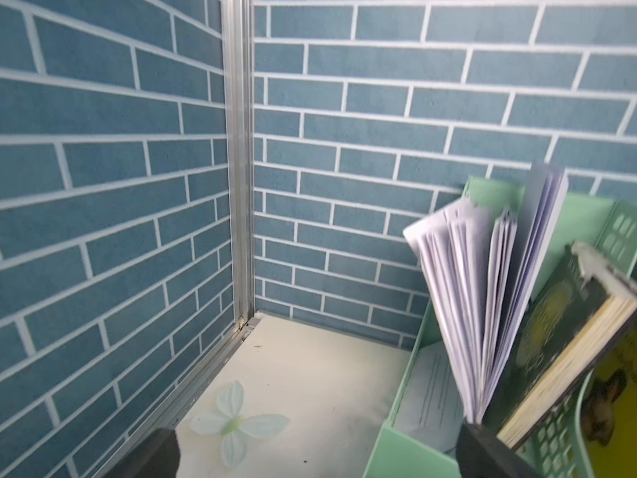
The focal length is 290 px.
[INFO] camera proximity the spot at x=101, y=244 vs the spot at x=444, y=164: the spot at x=101, y=244
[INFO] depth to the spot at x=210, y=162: 18 inches
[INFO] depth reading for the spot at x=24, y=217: 9 inches
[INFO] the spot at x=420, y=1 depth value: 15 inches
